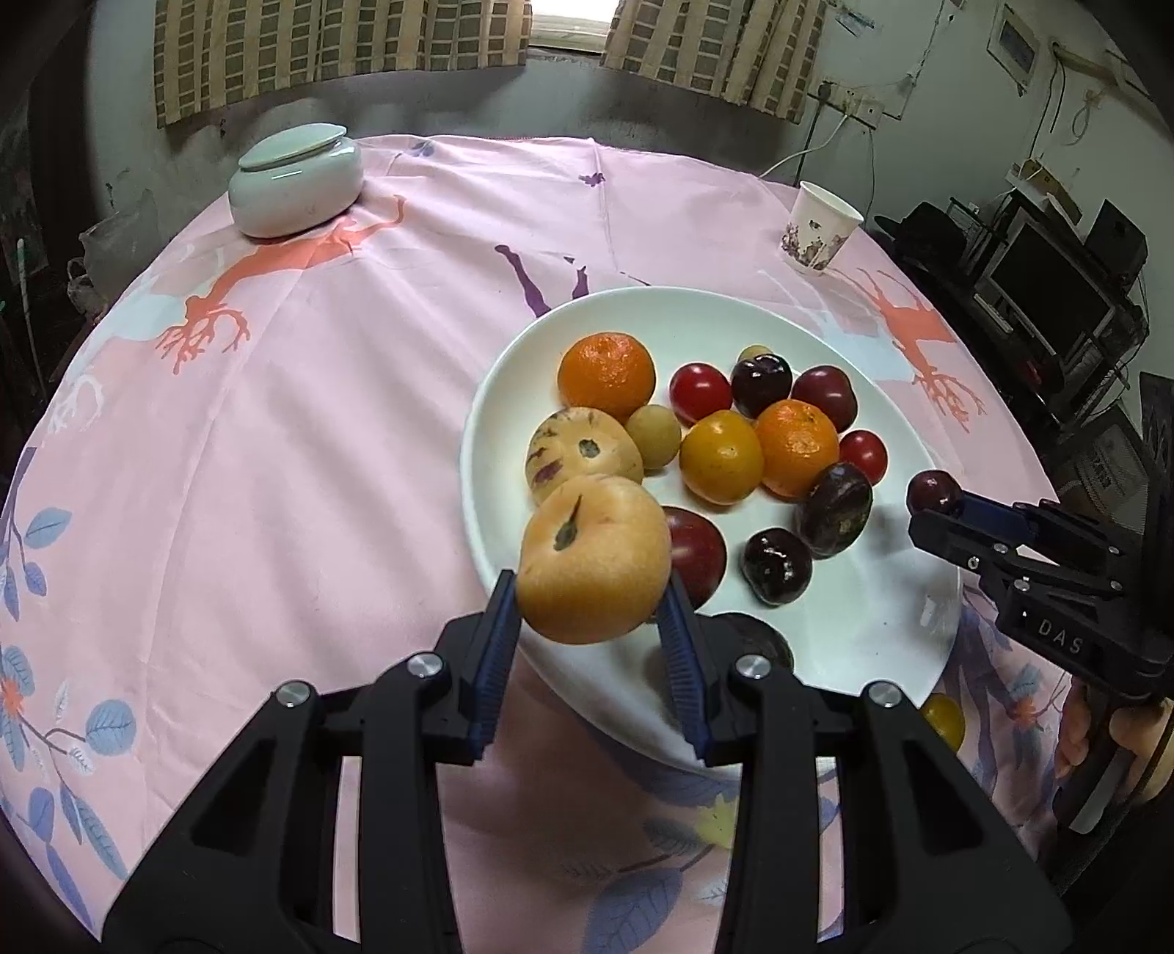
[request] Is it wrong to say that the yellow-orange pear-like fruit at (595,558) sits right of the paper cup from the camera's point of view?
[reply] yes
[request] Is the left half of the image free of the part of the white plate at (880,632)?
[reply] yes
[request] Suppose the picture is mirrored top-to-bottom. Is the paper cup then to the left or right of the yellow-orange pear-like fruit at (595,558)?
[reply] right
[request] Pulling the lidded white bowl at (296,178) toward the side edge of the photo it's closest to: right or left?
[reply] left
